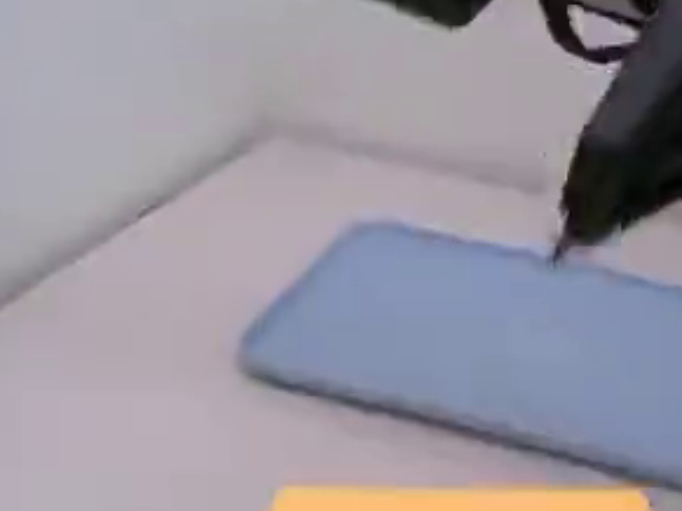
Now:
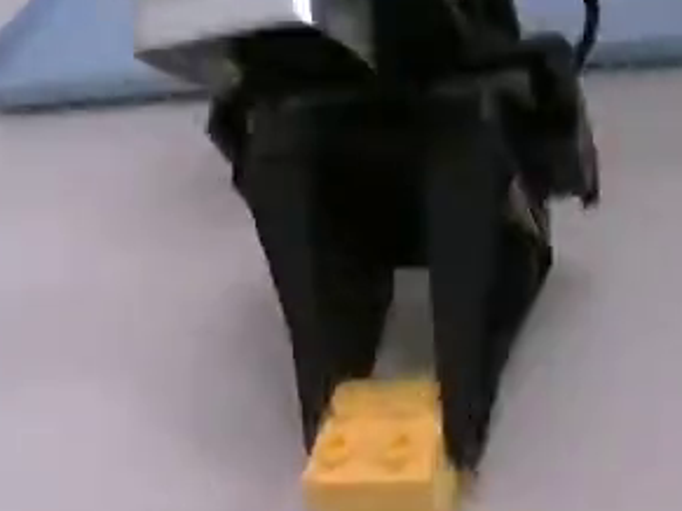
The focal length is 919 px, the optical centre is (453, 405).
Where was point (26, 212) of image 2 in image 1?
[251, 482]
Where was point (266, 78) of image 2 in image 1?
out of view
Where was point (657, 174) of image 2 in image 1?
out of view
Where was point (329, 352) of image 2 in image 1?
out of view
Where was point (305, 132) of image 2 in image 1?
out of view
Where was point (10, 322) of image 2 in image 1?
out of view
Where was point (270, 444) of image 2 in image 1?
out of view
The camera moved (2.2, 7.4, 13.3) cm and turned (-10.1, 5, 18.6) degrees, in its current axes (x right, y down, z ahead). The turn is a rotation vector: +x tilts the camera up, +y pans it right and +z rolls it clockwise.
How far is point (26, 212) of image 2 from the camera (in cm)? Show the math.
Same point in image 1: (251, 482)
Lens distortion: small
Corrected for the turn = (251, 482) rotated by (10.1, -5, -18.6) degrees = (177, 397)
Shift in y = 397 - 212 = 185 px
Pixels from centre = 397 - 405 = -8 px
Depth = (focal length × move down - pixels from centre × move ahead) / shift = (919 × 7.4 - (-8) × 13.3) / 185 = (6800.6 - (-106.4)) / 185 = 6907 / 185 = 37.3 cm
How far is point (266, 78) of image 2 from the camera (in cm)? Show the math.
Same point in image 1: out of view, so can't triangulate
Depth ≈ 23.0 cm
